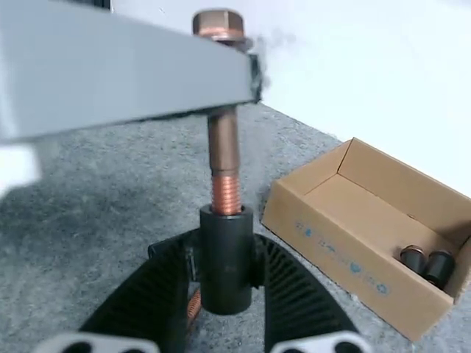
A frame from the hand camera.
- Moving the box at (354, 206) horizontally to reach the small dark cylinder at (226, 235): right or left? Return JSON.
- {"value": "left"}
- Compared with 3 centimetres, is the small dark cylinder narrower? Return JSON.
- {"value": true}
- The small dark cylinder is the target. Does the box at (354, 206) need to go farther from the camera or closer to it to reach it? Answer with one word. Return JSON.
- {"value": "closer"}
